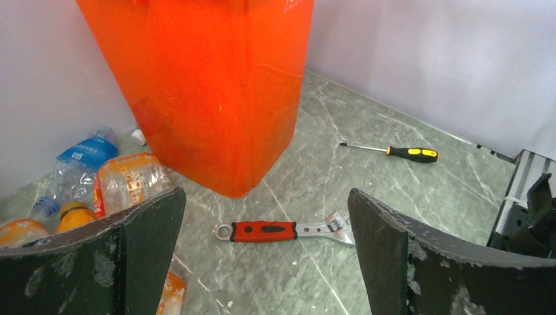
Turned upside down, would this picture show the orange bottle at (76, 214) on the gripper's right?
yes
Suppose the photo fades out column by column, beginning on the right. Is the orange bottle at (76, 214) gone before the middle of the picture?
no
